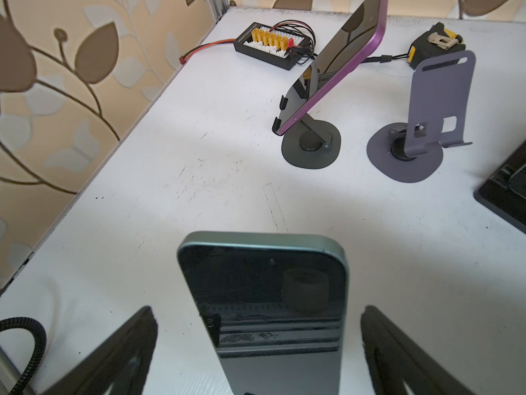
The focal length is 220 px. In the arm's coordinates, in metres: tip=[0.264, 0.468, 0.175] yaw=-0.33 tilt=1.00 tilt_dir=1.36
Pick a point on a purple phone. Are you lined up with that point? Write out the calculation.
Purple phone: at (356, 40)
Spot straight below the gripper: (261, 319)
Gap right in the picture ≈ 0.082 m
Gap up in the picture ≈ 0.187 m
Picture right, in the arm's axes = (cos(yaw), sin(yaw)) = (cos(-0.33), sin(-0.33)) = (0.946, -0.324)
Picture up, in the arm's axes = (-sin(yaw), cos(yaw)) = (0.324, 0.946)
Move = gap right × picture right + gap up × picture up = 0.082 × (0.946, -0.324) + 0.187 × (0.324, 0.946) = (0.138, 0.150) m
Target = tip + move = (0.264, 0.468) + (0.138, 0.150) = (0.402, 0.618) m
Distance to move = √(0.138² + 0.150²) = 0.204 m
Lined up (within 0.02 m)? 0.204 ≥ 0.02, so no
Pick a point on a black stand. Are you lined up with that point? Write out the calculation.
Black stand: at (311, 139)
Spot straight below the gripper: (261, 319)
Gap right in the picture ≈ 0.051 m
Gap up in the picture ≈ 0.214 m
Picture right, in the arm's axes = (cos(yaw), sin(yaw)) = (cos(-0.33), sin(-0.33)) = (0.946, -0.324)
Picture up, in the arm's axes = (-sin(yaw), cos(yaw)) = (0.324, 0.946)
Move = gap right × picture right + gap up × picture up = 0.051 × (0.946, -0.324) + 0.214 × (0.324, 0.946) = (0.118, 0.186) m
Target = tip + move = (0.264, 0.468) + (0.118, 0.186) = (0.382, 0.654) m
Distance to move = √(0.118² + 0.186²) = 0.220 m
Lined up (within 0.02 m)? 0.220 ≥ 0.02, so no
